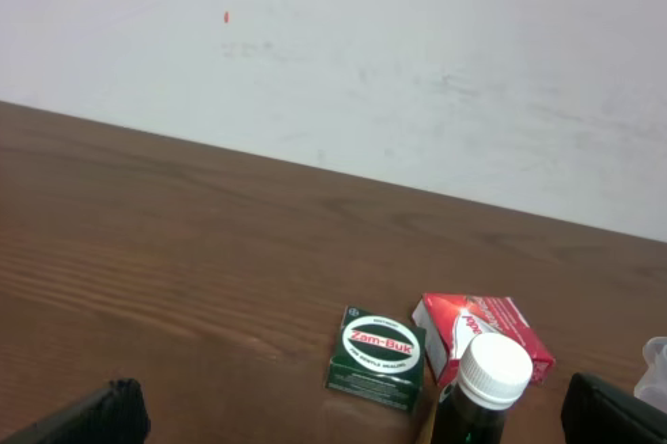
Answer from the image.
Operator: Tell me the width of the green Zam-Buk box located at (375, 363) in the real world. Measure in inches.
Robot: ~2.4in
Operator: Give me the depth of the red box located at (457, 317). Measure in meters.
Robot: ~0.334m
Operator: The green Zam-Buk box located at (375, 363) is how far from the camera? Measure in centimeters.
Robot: ~29.3cm
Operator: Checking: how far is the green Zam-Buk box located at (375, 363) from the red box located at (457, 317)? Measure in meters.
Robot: ~0.080m
